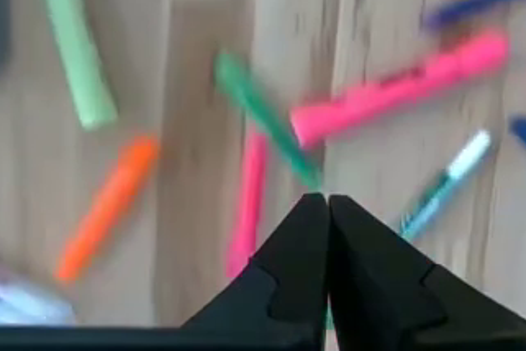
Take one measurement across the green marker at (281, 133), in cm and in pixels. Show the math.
Actual size ≈ 8.4 cm
Opposite edges: (216, 59), (320, 177)
Apparent size = sqrt((320 - 216)^2 + (177 - 59)^2) = 157 px
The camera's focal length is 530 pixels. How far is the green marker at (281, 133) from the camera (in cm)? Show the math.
Distance from the camera = focal length * actual size / apparent size = 530 * 8.4 / 157 = 28.4 cm
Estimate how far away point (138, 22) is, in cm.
27.3
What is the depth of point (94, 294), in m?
0.28
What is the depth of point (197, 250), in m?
0.29
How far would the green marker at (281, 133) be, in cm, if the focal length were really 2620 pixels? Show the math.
Distance from the camera = focal length * actual size / apparent size = 2620 * 8.4 / 157 = 140.2 cm
